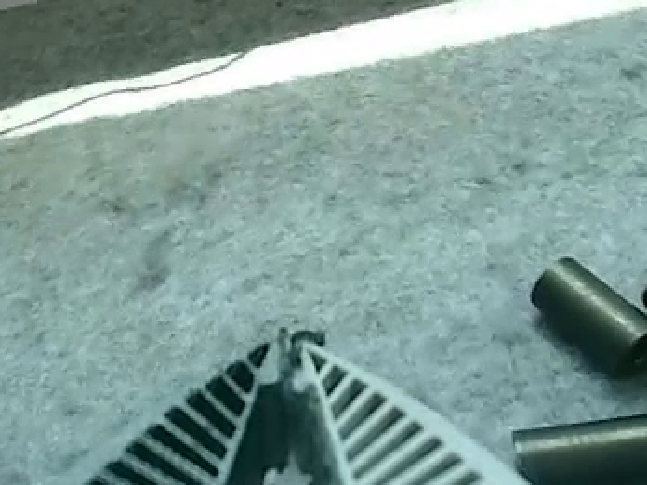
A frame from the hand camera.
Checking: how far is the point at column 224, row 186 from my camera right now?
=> Approximately 31.9 cm.
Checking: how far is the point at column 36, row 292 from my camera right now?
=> Approximately 30.3 cm.
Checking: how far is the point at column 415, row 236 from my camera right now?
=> Approximately 27.8 cm.
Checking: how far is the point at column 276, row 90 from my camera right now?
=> Approximately 35.3 cm.
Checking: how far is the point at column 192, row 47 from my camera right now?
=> Approximately 39.1 cm.
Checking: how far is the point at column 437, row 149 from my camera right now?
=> Approximately 30.5 cm.
